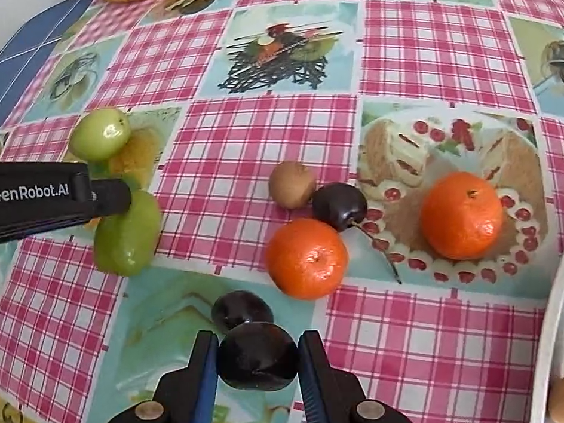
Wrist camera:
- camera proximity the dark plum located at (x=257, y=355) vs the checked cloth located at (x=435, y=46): dark plum
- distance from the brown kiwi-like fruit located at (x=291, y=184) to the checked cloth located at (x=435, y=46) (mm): 162
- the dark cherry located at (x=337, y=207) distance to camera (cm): 16.8
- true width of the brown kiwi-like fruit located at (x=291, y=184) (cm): 2.4
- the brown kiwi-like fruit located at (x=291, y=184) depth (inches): 7.0
